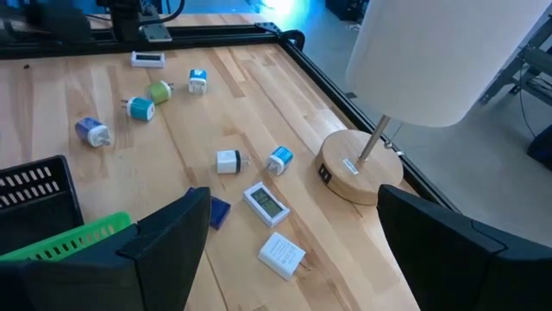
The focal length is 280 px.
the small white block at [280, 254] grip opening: 45 mm
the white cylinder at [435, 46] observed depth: 257 mm
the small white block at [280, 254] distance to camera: 336 mm
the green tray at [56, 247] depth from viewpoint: 273 mm
